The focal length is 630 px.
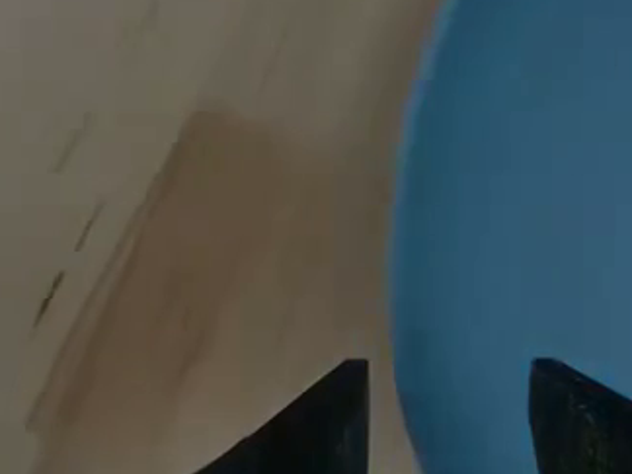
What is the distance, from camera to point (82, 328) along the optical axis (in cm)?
12.5

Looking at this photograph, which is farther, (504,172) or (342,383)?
(504,172)

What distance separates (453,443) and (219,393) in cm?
4.8

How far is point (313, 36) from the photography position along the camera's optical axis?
0.407 ft

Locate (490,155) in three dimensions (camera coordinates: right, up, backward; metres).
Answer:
(0.035, 0.016, -0.124)

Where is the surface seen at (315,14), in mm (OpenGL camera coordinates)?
(0, 42, -124)

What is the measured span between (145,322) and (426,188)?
6.0 centimetres

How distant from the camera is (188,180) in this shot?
12.4 centimetres

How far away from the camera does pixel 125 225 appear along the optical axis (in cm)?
12.4

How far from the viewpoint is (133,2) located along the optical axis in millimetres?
121

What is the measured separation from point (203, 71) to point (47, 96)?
28 mm

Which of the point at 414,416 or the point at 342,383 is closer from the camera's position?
the point at 342,383

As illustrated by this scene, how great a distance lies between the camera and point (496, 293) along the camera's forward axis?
125mm

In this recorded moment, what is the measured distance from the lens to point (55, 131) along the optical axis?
122 millimetres

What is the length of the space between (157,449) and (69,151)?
5.9cm

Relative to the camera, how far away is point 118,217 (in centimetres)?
12.4

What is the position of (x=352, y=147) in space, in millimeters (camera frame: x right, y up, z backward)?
(7, 18, -127)

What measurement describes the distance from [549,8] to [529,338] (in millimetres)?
66

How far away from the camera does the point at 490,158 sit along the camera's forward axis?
0.406ft

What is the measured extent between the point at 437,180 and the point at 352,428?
0.189 feet
